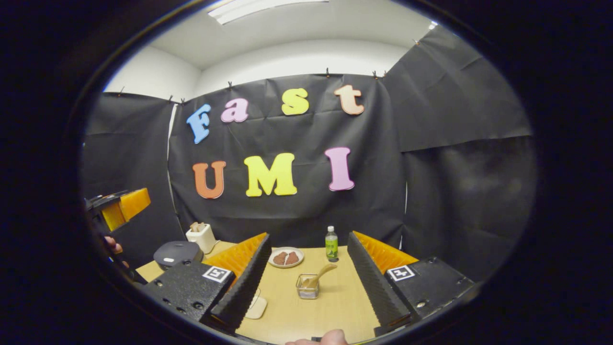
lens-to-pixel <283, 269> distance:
62.3cm
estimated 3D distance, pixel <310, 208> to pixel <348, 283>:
60.1cm
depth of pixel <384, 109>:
94.8cm
